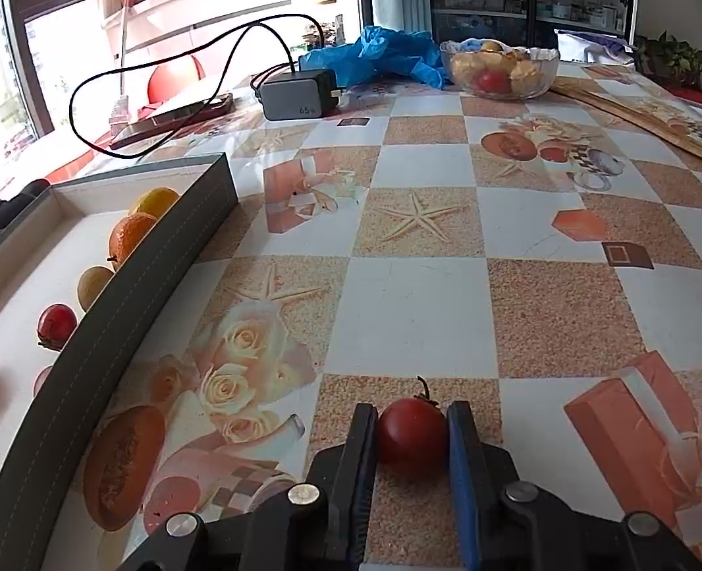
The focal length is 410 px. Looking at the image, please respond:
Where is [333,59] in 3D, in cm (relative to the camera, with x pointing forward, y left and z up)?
(37.9, 2.5, 23.6)

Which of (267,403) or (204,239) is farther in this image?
(204,239)

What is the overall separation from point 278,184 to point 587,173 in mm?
201

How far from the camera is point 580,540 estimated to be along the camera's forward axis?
5.1 centimetres

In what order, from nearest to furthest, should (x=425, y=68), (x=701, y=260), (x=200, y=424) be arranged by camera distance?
(x=200, y=424) → (x=701, y=260) → (x=425, y=68)

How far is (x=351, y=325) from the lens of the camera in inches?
6.24

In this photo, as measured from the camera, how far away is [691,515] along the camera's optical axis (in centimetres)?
7.6

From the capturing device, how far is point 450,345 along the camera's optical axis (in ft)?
0.47

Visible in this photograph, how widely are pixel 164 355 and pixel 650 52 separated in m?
2.21

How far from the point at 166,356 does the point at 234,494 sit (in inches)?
2.86

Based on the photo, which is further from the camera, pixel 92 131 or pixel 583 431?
pixel 92 131

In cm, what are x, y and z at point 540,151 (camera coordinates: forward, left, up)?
(25.3, -13.0, 9.7)

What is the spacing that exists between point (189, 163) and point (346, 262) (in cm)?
13.3

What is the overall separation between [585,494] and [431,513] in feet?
0.16

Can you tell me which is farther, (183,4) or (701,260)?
(183,4)

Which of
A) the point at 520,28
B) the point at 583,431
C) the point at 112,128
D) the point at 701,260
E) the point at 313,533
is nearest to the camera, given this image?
the point at 313,533

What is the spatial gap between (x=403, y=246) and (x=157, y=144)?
0.34 metres

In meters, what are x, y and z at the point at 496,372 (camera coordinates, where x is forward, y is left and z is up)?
(0.132, -0.050, -0.030)

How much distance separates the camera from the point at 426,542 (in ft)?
0.31

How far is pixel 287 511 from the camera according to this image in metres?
0.07

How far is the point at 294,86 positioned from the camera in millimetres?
336

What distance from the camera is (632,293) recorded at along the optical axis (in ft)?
0.48

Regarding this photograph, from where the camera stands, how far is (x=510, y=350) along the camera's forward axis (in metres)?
0.14
